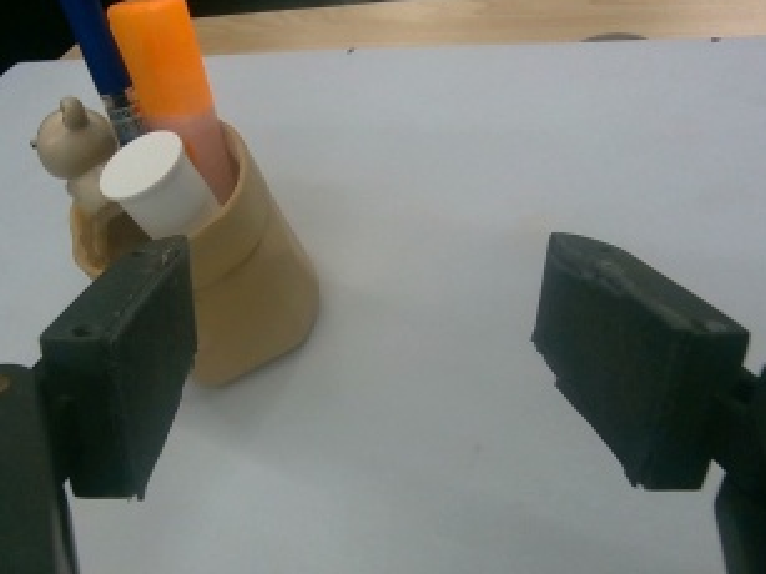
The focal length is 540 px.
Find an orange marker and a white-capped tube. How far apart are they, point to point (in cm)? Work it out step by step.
Orange marker: pixel (163, 81), depth ≈ 17.5 cm
White-capped tube: pixel (150, 183), depth ≈ 14.7 cm
Gap in the image plane ≈ 3.8 cm
Depth gap = 17.5 - 14.7 = 2.8 cm
Total distance = √(gap in the image plane² + depth gap²) = √(3.8² + 2.8²) = 4.7 cm
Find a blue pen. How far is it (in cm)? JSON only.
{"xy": [86, 31], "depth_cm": 16.9}
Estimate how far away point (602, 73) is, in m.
0.27
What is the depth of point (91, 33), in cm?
17.0
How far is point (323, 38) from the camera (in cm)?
42.7
